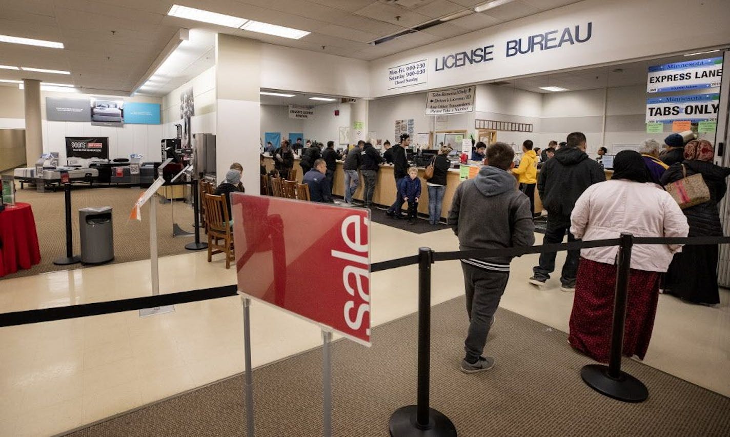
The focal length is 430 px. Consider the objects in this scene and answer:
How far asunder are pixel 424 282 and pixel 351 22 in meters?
6.18

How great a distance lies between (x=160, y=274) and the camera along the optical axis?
4691mm

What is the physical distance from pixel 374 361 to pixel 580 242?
1476mm

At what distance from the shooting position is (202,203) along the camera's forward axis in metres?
5.57

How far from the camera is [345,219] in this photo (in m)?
1.35

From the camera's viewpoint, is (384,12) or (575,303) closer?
(575,303)

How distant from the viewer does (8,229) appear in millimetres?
4449

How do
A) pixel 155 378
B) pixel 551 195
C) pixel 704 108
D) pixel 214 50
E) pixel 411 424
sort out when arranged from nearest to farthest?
pixel 411 424
pixel 155 378
pixel 551 195
pixel 704 108
pixel 214 50

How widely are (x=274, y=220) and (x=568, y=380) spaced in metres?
2.19

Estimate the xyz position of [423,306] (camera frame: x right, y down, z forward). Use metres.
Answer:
(0.26, 0.39, 1.91)

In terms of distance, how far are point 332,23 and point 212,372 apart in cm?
597

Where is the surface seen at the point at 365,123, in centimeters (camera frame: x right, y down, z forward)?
(2, -227, 1014)

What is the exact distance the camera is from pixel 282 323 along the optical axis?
341 centimetres

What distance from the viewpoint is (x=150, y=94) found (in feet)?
52.5

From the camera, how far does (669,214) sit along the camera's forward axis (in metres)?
2.71

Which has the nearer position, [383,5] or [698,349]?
[698,349]

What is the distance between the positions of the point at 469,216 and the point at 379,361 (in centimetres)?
113

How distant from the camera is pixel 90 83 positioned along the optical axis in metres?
13.7

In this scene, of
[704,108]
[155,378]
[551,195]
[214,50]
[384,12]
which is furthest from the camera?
[214,50]

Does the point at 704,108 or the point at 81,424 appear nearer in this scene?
the point at 81,424

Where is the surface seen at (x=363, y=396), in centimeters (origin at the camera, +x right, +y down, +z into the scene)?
(-1, 102, 244)

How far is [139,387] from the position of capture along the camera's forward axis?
98.9 inches

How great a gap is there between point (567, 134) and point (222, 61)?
10.8 m
